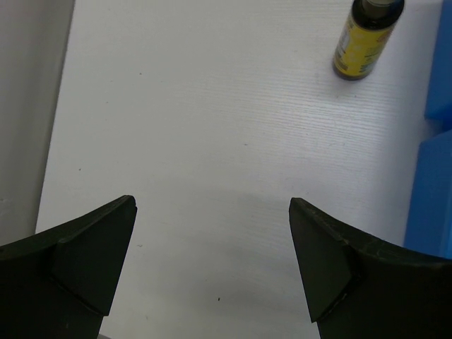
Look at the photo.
the amber yellow-labelled bottle L/R: right
depth reading for the amber yellow-labelled bottle: 20 centimetres
